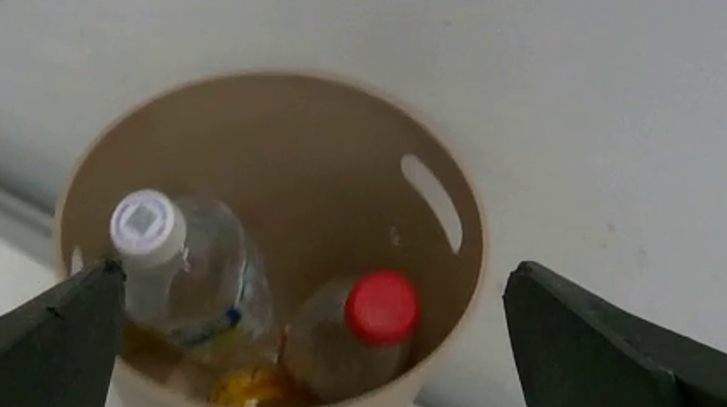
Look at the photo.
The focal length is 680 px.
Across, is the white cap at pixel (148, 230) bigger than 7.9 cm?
No

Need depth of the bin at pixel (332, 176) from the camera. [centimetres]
39.4 cm

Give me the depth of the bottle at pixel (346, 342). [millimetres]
312 mm

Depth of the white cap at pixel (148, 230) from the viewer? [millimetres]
297 mm

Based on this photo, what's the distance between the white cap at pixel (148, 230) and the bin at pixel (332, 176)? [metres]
0.129 m

